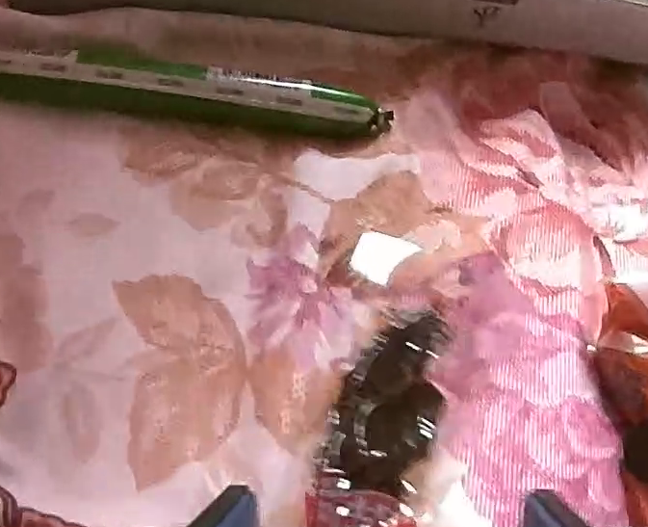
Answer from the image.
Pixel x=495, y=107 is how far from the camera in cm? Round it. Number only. 28
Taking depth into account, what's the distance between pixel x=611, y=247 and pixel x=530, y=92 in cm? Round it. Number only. 7
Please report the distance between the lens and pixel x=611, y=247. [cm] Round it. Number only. 26
